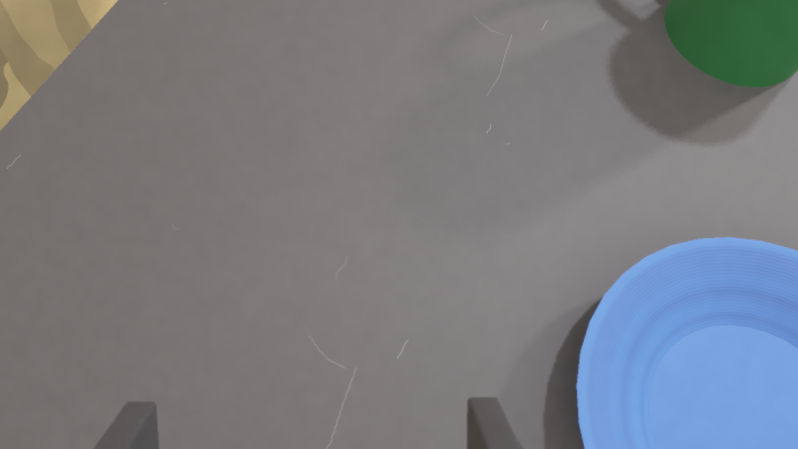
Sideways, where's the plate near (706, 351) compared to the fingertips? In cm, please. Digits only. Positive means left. -15.2
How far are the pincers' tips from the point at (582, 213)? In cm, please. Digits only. 18.9
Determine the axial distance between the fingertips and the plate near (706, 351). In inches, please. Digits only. 4.4
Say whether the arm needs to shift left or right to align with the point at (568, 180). right
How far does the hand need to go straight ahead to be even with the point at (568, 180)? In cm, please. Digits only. 16.1
